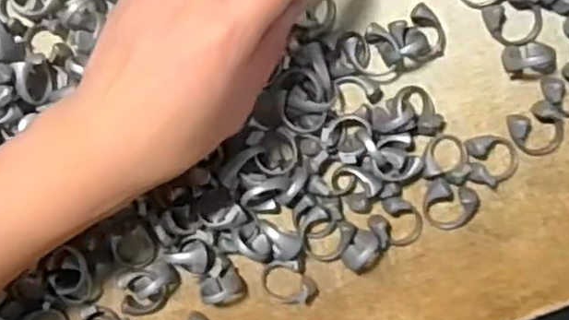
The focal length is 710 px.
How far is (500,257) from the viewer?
1.229 ft

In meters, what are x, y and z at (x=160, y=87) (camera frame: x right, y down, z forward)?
(-0.047, -0.028, 0.265)

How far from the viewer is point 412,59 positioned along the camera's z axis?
0.362 m

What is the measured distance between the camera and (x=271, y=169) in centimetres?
35.2

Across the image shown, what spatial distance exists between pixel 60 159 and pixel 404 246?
0.178m

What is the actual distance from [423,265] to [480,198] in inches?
1.68

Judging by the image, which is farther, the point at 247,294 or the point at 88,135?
the point at 247,294

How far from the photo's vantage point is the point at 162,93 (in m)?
0.264

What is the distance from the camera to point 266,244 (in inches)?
14.35

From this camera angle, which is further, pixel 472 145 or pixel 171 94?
pixel 472 145

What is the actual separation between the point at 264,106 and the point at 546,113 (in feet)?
0.426

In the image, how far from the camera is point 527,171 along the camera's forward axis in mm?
368

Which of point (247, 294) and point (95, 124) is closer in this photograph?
point (95, 124)

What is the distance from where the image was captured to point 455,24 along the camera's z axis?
36.1cm

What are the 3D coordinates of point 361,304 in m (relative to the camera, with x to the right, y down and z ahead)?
(0.037, 0.072, 0.373)

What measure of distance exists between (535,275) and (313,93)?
0.463 ft

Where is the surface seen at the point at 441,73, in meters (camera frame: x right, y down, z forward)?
(0.075, -0.043, 0.365)

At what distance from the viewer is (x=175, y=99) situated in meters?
0.263

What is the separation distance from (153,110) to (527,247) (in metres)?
0.206

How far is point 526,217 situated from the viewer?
372mm

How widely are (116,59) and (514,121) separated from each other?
193 mm
